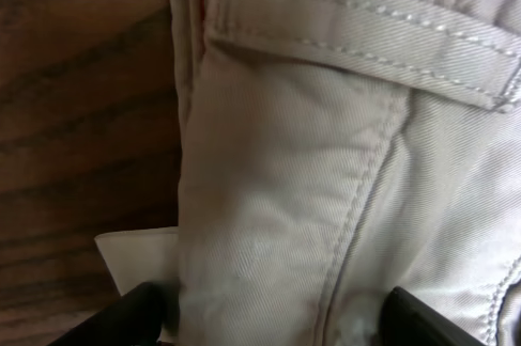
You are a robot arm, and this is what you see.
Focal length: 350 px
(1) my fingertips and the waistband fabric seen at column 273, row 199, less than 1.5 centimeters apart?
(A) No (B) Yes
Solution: (A) No
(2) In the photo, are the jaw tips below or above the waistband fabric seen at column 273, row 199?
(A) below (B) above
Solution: (A) below
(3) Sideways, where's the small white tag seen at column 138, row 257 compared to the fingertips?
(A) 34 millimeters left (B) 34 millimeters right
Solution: (A) 34 millimeters left
